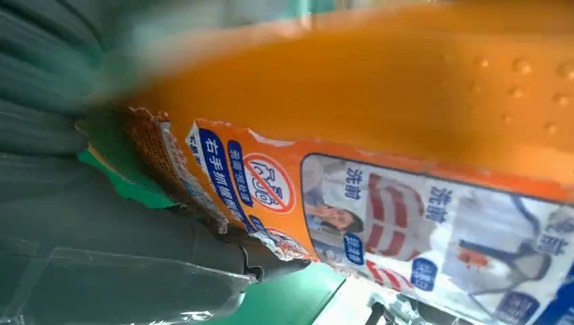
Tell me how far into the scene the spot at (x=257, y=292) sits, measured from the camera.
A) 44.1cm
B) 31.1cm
A)
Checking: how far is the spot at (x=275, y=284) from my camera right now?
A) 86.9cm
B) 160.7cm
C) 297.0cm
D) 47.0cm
D)
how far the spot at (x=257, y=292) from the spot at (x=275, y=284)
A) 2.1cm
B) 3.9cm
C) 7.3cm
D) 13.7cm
B)
